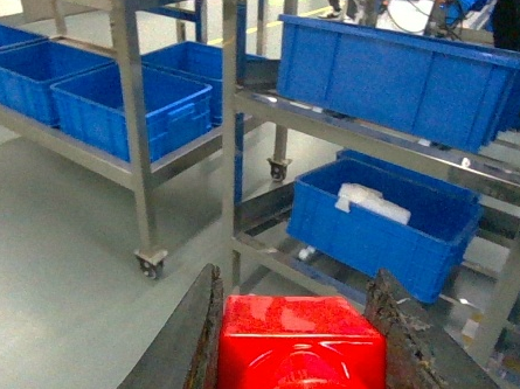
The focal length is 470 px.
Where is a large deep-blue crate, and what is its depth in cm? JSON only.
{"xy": [439, 90], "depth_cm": 85.9}
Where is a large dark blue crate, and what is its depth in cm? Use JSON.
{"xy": [187, 119], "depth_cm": 146.0}
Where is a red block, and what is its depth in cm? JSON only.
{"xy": [302, 367], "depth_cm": 8.1}
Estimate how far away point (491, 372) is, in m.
0.938
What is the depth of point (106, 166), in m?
1.414
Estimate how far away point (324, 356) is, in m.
0.084
